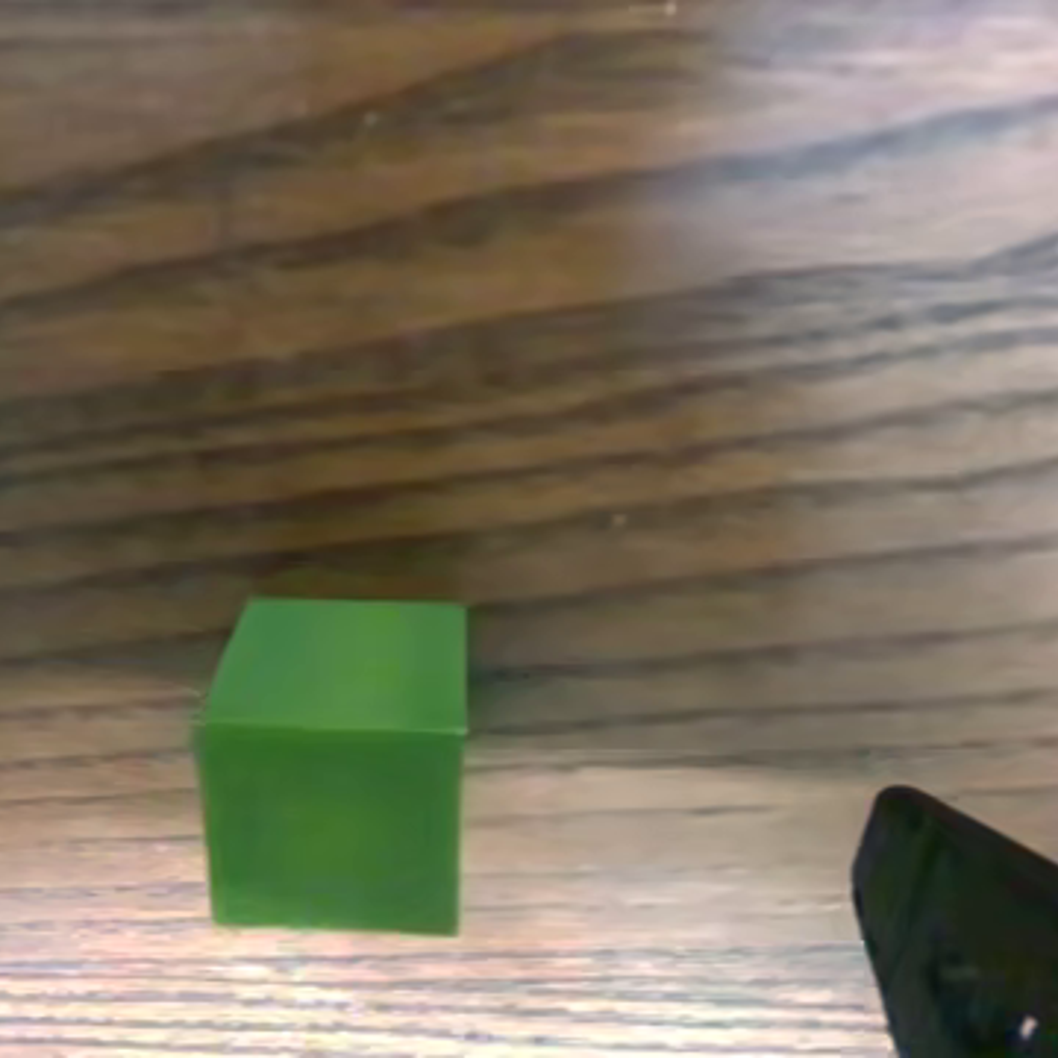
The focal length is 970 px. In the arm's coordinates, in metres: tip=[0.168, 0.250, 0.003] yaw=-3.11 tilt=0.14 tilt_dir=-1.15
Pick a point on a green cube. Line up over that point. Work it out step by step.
Green cube: at (330, 721)
Where the gripper would land: (392, 834)
Offset right in the image ~ -0.005 m
Offset up in the image ~ 0.017 m
Image right, in the arm's axes = (cos(yaw), sin(yaw)) = (cos(-3.11), sin(-3.11)) = (-1.000, -0.032)
Image up, in the arm's axes = (-sin(yaw), cos(yaw)) = (0.032, -1.000)
Move = offset right * image right + offset up * image up = -0.005 * (-1.000, -0.032) + 0.017 * (0.032, -1.000) = (0.006, -0.017) m
Goal = tip + move = (0.168, 0.250) + (0.006, -0.017) = (0.174, 0.233) m
Distance to move = sqrt(0.006**2 + (-0.017)**2) = 0.018 m
Lined up before the move (within 0.02 m)? 0.018 < 0.02, so yes
